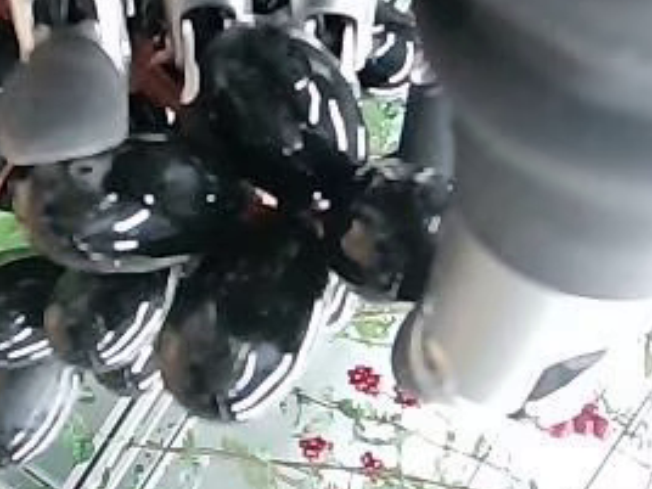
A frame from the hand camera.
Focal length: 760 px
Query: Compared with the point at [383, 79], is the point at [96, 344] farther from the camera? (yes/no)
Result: no
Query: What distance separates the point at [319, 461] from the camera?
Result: 953 mm
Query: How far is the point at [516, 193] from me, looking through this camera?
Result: 72 mm
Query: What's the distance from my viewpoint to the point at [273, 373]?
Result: 108 mm
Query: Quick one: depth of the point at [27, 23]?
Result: 108 mm
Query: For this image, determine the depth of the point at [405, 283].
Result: 108 mm
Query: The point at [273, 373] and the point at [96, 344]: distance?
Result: 27 mm
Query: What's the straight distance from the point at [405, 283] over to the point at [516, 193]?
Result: 37 mm
